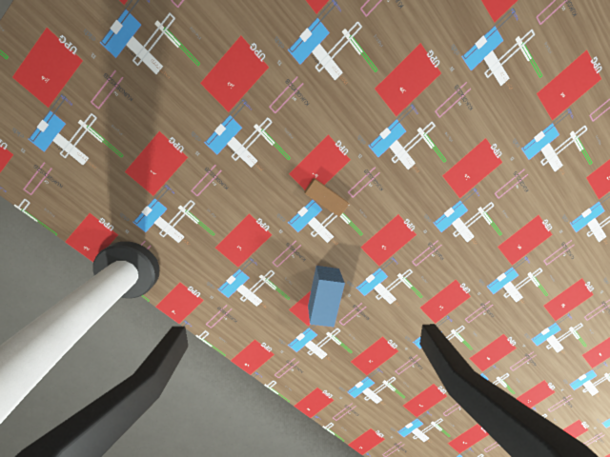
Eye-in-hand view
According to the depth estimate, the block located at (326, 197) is 40 cm from the camera.
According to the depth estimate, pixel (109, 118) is 37 cm from the camera.
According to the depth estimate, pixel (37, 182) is 39 cm from the camera.
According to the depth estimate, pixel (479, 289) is 48 cm from the camera.
